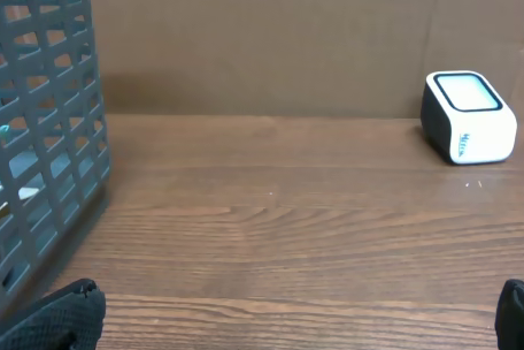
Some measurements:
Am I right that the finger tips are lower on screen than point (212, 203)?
Yes.
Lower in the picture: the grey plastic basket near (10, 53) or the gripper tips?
In the picture, the gripper tips appear lower than the grey plastic basket near (10, 53).
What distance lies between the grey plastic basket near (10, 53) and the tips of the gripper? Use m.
The grey plastic basket is 0.245 m away.
